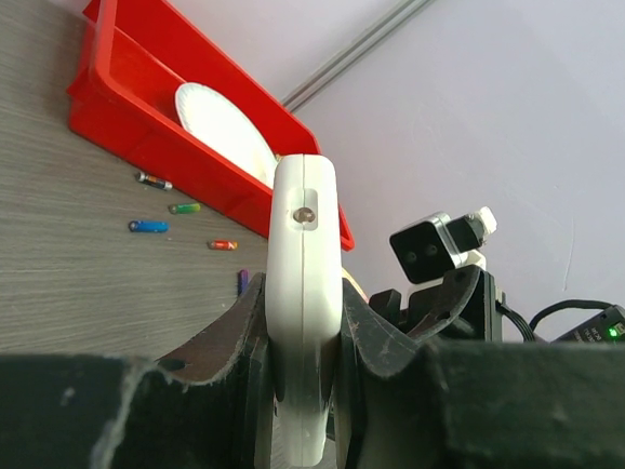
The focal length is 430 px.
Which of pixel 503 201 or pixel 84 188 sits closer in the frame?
pixel 84 188

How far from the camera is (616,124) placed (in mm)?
650

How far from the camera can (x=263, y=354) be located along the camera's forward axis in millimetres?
84

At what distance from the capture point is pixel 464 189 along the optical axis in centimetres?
74.9

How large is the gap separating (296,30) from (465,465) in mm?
837

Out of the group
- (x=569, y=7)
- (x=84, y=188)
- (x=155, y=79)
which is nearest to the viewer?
(x=84, y=188)

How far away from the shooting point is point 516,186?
0.71 meters

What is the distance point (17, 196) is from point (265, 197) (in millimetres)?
262

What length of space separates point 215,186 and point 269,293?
434 mm

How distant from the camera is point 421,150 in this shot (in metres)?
0.79

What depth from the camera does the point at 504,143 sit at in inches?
28.56

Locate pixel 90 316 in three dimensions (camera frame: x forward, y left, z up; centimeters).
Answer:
(32.4, 17.1, -6.3)

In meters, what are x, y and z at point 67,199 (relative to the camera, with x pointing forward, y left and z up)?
(0.367, 0.213, 0.031)

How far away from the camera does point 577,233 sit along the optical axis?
66.0 cm

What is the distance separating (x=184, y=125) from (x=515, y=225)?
1.778ft

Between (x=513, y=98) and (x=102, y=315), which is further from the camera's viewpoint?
(x=513, y=98)

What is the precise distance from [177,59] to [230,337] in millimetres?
655

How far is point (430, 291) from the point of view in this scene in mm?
269

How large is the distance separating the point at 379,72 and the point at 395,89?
0.172 feet

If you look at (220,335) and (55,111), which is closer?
(220,335)

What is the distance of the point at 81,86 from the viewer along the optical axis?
415 millimetres

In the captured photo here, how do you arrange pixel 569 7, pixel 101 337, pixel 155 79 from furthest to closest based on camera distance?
pixel 569 7
pixel 155 79
pixel 101 337

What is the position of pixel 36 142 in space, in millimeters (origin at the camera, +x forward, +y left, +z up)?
(373, 245, 82)
